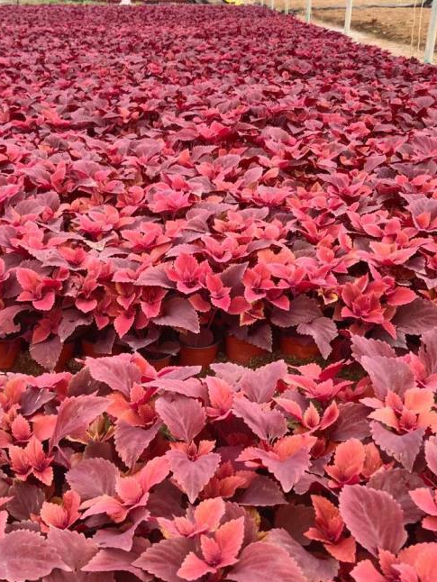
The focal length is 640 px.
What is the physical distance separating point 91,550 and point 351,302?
1587 mm

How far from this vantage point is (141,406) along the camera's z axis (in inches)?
61.7

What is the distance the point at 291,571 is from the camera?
42.5 inches

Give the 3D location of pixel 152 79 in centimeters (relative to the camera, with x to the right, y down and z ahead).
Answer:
(-71, -226, 697)

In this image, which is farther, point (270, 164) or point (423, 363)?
point (270, 164)

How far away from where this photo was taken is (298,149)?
4.46m

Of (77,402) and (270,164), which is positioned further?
(270,164)

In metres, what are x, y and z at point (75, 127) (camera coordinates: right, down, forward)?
(-1.15, -1.31, 5.17)

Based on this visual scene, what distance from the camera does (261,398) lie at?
169 centimetres

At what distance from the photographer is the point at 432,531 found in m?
1.28

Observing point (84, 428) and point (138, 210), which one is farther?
point (138, 210)

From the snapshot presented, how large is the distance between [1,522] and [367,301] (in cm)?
165

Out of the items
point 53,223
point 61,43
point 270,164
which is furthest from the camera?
point 61,43

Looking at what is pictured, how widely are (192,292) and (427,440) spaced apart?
1247mm

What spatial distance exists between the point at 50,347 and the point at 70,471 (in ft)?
3.82

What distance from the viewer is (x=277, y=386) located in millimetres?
1860

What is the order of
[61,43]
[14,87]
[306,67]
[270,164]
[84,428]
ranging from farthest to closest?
[61,43] > [306,67] > [14,87] > [270,164] > [84,428]

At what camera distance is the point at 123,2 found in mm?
33251

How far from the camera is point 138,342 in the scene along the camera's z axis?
8.25 feet

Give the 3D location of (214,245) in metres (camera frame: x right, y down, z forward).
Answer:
(-0.02, -0.19, 2.76)

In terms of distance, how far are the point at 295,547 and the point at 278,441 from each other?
27cm

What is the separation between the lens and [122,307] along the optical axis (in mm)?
2581

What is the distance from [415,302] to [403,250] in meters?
0.28
